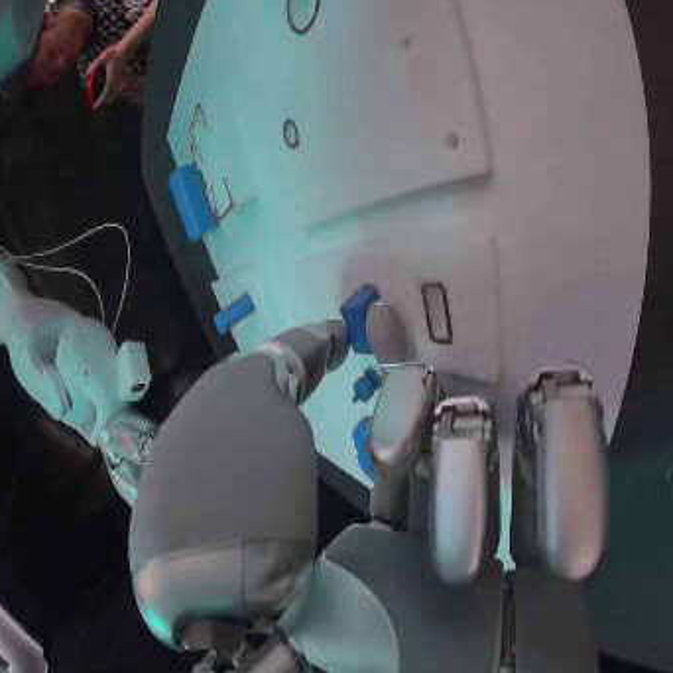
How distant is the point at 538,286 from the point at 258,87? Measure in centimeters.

15.9 cm

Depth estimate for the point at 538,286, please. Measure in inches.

3.0 in

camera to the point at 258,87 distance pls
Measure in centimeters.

12.6 cm

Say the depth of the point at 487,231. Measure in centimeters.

8.4 cm

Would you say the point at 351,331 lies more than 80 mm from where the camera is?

yes

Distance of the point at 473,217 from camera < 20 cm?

yes

